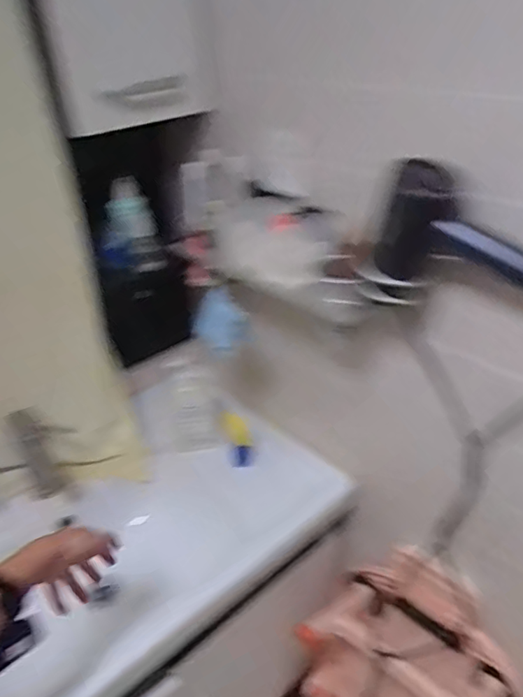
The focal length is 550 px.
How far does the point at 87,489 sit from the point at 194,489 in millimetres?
201

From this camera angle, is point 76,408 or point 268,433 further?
point 268,433

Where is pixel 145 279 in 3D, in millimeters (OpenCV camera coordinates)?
(-204, -121, 973)

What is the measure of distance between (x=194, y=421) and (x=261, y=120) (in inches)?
22.47

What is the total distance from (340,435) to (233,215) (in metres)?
0.507

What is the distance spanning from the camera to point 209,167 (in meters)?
0.817

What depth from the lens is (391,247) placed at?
0.626 metres

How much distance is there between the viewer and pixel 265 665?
1.011 meters

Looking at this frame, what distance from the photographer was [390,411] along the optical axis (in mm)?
1096

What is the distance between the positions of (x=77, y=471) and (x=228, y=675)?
1.484ft

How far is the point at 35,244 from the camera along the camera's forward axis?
464 millimetres

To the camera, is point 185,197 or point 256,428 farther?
point 256,428

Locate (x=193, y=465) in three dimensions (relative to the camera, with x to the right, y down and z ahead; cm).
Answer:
(-13.4, 23.0, 108.9)

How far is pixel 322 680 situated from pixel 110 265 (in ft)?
3.023

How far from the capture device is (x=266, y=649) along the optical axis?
3.257 feet

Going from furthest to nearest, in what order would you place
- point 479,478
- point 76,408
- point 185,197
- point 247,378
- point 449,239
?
1. point 247,378
2. point 76,408
3. point 185,197
4. point 479,478
5. point 449,239

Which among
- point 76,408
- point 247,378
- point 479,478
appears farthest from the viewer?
point 247,378

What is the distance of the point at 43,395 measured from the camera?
84.9cm

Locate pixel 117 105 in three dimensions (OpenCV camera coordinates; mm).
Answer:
(-183, -310, 707)

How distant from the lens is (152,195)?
34.07 inches

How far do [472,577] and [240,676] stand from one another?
1.470 feet

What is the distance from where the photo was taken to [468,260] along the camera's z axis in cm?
58.4

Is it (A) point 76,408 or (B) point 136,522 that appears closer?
(A) point 76,408
